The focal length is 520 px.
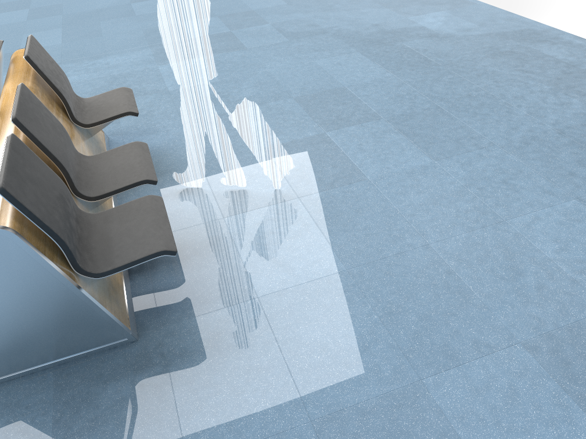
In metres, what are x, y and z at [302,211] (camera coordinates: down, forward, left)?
(-0.05, 3.16, -0.06)

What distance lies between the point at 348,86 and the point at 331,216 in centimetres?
194

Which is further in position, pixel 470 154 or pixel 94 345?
pixel 470 154

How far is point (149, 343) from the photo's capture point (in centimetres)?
241

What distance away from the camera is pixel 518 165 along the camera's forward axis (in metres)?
3.38

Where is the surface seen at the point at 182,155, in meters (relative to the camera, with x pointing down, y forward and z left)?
(-0.48, 3.84, 0.82)

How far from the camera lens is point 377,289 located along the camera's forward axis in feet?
8.46

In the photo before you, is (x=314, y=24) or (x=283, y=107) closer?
(x=283, y=107)

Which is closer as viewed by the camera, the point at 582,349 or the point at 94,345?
the point at 582,349

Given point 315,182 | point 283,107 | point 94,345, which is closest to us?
point 94,345

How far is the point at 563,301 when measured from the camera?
95.5 inches

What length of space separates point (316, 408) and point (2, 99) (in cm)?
241

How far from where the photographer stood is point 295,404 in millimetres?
2096

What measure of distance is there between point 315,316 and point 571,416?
3.67ft

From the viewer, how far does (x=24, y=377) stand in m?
2.31

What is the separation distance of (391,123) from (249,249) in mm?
1742

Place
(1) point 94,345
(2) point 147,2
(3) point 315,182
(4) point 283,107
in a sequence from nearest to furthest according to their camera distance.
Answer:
(1) point 94,345, (3) point 315,182, (4) point 283,107, (2) point 147,2

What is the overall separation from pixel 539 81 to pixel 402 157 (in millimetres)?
1742

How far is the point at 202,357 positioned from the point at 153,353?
9.2 inches

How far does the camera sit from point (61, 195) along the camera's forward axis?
2.36 meters

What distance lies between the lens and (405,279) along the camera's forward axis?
2.62 meters

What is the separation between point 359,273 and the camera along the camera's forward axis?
2.68 meters

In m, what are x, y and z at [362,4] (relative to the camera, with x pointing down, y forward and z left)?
(-2.80, 6.70, -0.91)
